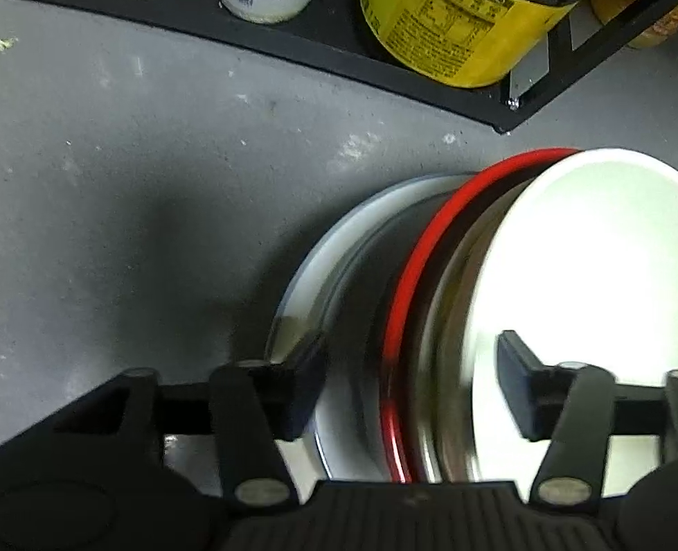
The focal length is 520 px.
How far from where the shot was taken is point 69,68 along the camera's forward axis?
22.3 cm

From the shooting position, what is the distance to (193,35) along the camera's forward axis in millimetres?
244

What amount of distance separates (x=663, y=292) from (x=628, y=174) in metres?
0.062

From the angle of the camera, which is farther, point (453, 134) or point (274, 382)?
point (453, 134)

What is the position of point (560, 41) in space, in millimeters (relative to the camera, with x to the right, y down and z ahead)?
(110, -117, 222)

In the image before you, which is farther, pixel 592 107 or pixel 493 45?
pixel 592 107

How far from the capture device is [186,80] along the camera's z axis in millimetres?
240

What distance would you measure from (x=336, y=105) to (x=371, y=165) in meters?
0.037

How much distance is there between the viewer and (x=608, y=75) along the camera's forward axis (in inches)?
12.82

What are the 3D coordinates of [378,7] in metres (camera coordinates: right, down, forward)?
(0.016, -0.131, 0.228)

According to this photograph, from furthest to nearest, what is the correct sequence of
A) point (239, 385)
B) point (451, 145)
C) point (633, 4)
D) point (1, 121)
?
point (451, 145) → point (1, 121) → point (633, 4) → point (239, 385)

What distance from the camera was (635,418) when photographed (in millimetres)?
88

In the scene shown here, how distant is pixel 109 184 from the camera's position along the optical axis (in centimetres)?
22.3

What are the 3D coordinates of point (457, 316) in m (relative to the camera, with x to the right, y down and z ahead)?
(0.028, 0.010, 0.122)

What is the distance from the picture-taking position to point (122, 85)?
23.0 cm

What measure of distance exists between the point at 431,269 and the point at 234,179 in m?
0.134

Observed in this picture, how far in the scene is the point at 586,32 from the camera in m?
0.328

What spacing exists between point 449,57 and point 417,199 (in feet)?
0.237

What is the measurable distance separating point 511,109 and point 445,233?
0.518 feet

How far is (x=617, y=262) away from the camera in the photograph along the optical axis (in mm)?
187

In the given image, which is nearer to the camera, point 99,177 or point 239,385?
point 239,385

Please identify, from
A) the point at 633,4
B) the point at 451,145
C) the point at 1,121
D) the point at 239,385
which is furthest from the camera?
the point at 451,145

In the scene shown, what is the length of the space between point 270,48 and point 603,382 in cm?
22.3
